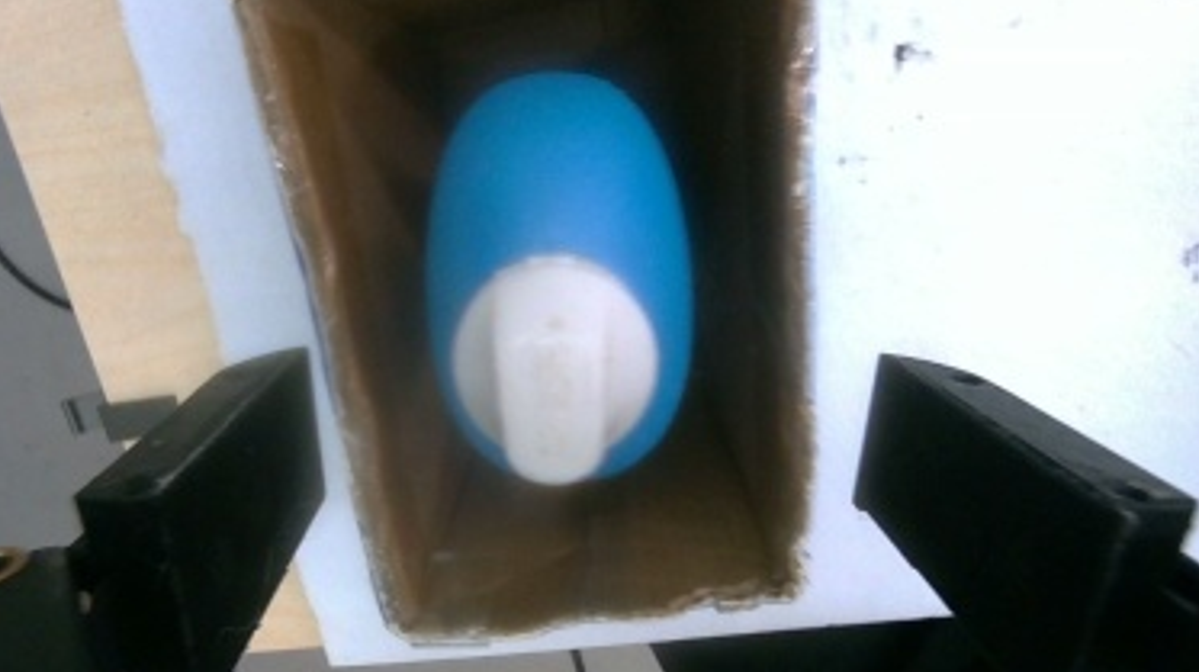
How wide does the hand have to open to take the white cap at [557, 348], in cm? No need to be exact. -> 3 centimetres, roughly.
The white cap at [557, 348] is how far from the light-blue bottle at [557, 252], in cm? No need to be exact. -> Best guess: 2 centimetres.
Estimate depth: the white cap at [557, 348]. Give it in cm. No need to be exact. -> 10 centimetres, roughly.
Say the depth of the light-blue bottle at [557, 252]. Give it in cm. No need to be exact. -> Somewhere near 12 centimetres.
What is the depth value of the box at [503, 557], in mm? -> Approximately 184 millimetres.
